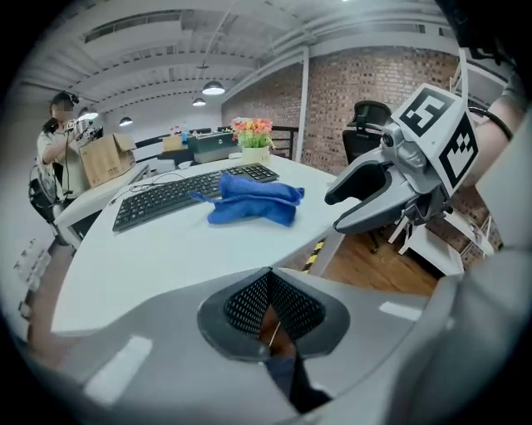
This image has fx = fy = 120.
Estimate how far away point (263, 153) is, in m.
0.457
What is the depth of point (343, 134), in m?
0.816
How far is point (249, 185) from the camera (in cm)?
19.7
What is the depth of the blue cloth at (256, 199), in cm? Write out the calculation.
Real size ≈ 17.4 cm
Endpoints: (193, 197), (299, 201)
Apparent size = √((299 − 193)² + (201 − 197)²) = 106 px
Depth = focal length × real size ÷ apparent size = 120 × 17.4 ÷ 106 = 19.7 cm
